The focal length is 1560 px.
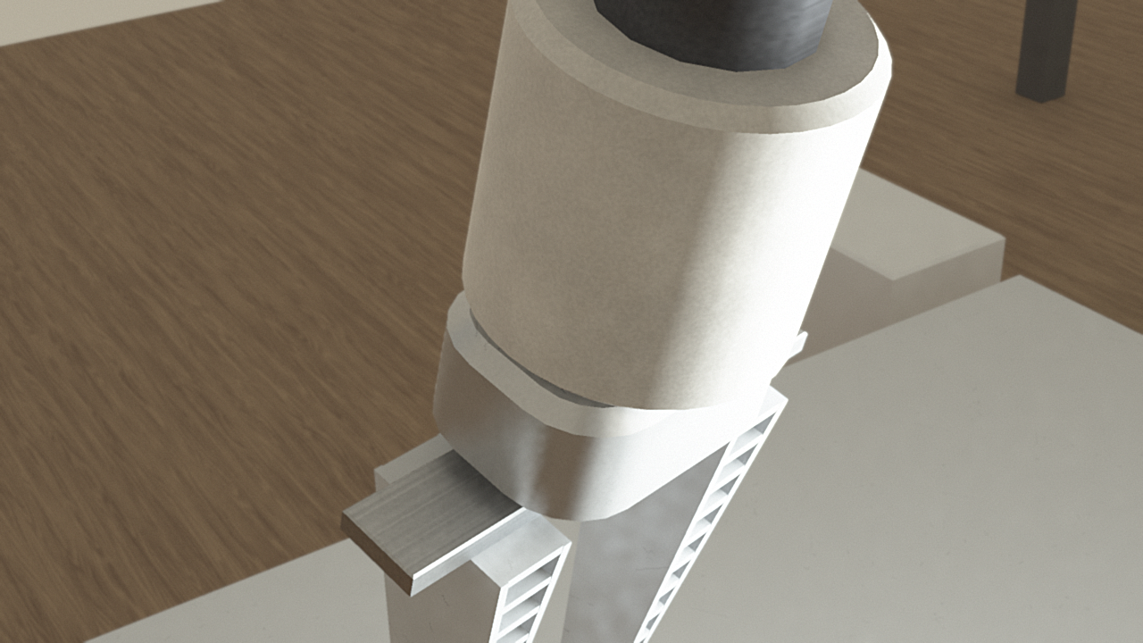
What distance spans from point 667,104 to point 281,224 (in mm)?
2873

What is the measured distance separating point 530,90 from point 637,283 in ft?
0.118

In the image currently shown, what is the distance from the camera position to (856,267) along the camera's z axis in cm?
163.9

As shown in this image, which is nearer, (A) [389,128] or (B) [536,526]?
(B) [536,526]

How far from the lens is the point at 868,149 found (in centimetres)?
329.2

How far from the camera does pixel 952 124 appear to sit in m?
3.400

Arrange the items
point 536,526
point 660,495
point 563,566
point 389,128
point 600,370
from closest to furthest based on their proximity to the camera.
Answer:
point 600,370 < point 536,526 < point 660,495 < point 563,566 < point 389,128

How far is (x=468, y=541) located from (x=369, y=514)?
0.019 m

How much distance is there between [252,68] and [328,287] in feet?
3.956

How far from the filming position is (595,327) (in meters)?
0.266

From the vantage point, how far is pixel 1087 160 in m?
3.215

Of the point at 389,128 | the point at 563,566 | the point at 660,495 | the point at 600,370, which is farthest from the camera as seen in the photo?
the point at 389,128

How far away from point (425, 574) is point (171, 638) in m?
0.723

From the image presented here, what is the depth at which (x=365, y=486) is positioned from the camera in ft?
7.447

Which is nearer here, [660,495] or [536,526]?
[536,526]

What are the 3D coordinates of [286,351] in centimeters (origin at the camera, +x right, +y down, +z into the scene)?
(-47.8, 5.0, 261.6)

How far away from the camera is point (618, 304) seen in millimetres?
261

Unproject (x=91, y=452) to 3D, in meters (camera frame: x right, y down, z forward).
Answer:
(-0.728, 0.198, 2.366)

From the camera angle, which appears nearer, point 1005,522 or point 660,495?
point 660,495

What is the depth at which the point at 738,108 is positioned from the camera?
23.8 centimetres

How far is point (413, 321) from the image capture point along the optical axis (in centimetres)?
269.3

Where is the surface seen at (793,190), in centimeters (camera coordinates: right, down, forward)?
(3.6, -2.1, 25.0)

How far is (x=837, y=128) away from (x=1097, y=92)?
138.82 inches
